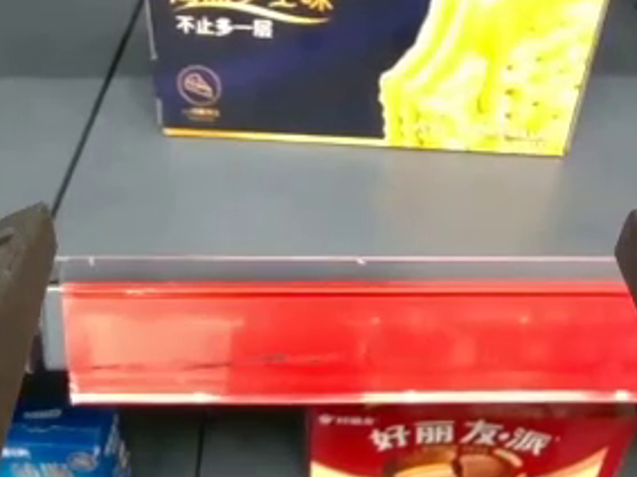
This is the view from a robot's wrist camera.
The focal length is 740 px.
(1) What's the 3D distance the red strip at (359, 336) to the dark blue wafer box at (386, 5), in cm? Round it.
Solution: Roughly 12 cm.
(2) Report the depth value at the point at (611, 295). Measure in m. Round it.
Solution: Roughly 0.25 m.
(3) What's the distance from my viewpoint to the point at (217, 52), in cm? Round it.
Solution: Roughly 29 cm.
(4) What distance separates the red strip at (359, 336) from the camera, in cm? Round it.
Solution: Roughly 25 cm.
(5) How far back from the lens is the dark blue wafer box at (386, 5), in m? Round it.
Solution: Roughly 0.28 m.
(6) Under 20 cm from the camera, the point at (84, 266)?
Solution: No.
